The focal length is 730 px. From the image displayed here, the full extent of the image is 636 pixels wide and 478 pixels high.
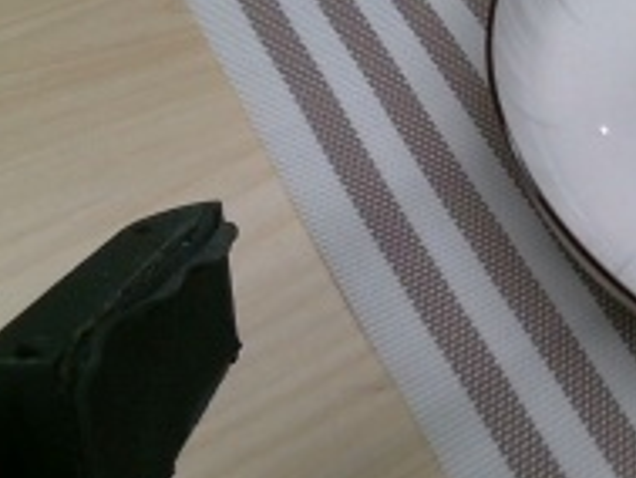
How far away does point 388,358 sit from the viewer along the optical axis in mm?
187

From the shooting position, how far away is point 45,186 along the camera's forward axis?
208 mm

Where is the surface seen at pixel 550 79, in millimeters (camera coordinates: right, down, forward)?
(72, -50, 217)

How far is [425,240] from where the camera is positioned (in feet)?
0.659

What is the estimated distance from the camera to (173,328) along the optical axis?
3.23 inches

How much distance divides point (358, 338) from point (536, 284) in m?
0.051

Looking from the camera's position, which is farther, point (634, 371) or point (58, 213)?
point (58, 213)

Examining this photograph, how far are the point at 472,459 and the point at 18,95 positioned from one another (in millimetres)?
157

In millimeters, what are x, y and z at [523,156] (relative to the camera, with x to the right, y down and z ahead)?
(54, -22, 188)

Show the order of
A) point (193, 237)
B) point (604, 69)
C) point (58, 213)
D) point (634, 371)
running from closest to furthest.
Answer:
point (193, 237) < point (634, 371) < point (58, 213) < point (604, 69)

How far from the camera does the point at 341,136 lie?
8.47 inches

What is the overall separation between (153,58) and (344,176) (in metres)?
0.068

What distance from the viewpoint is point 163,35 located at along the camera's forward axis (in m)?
0.230

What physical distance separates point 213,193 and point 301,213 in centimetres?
2.4

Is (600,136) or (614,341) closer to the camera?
(614,341)

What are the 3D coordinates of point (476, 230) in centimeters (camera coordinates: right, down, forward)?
(4.5, -0.2, 20.2)

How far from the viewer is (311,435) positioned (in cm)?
17.9

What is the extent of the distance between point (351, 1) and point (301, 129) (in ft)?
0.173

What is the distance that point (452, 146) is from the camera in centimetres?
21.4

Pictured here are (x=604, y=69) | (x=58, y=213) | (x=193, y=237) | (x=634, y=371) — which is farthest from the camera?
(x=604, y=69)

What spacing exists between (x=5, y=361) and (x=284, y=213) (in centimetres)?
14.0

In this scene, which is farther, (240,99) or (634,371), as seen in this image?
(240,99)

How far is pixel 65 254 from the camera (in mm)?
199
